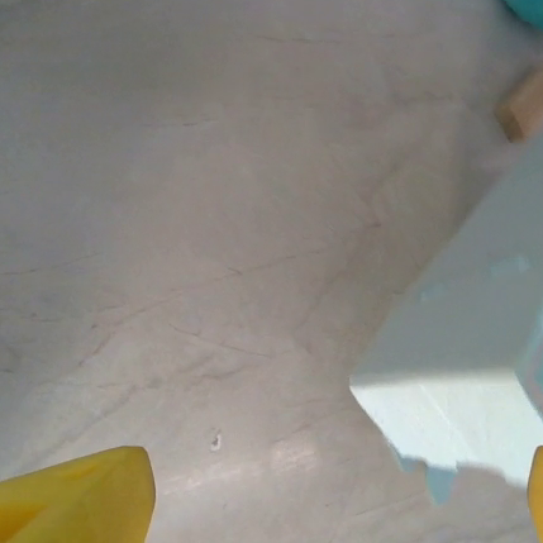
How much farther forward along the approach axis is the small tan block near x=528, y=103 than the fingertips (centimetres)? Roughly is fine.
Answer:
The approach depth from the fingertips to the small tan block near x=528, y=103 is about 32 centimetres.
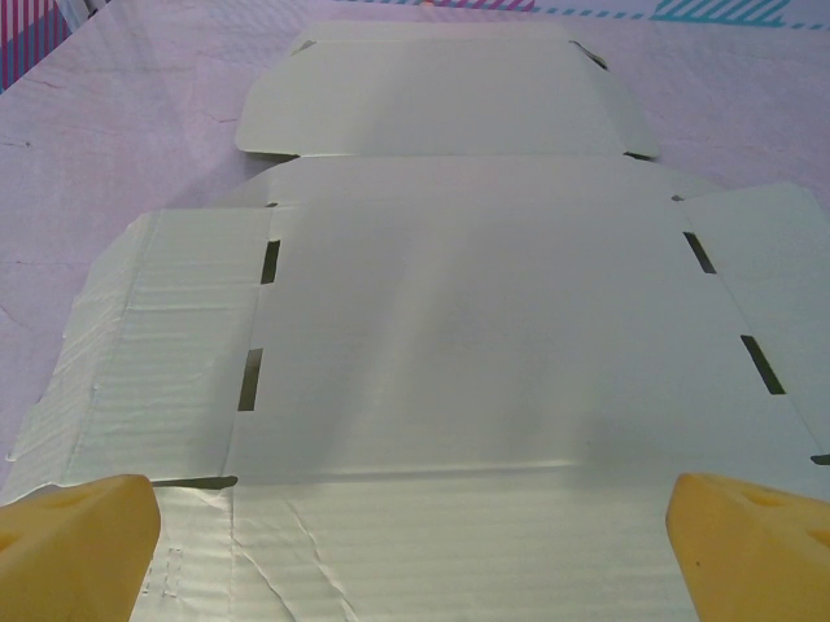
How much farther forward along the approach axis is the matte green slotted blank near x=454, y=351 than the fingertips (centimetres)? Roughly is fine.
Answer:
The approach depth from the fingertips to the matte green slotted blank near x=454, y=351 is about 6 centimetres.
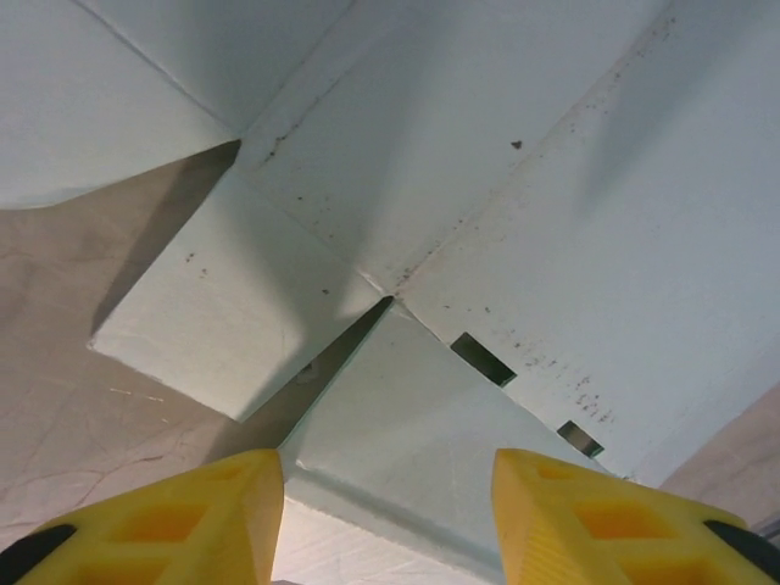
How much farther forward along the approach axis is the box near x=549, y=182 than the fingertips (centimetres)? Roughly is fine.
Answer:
The approach depth from the fingertips to the box near x=549, y=182 is about 4 centimetres.
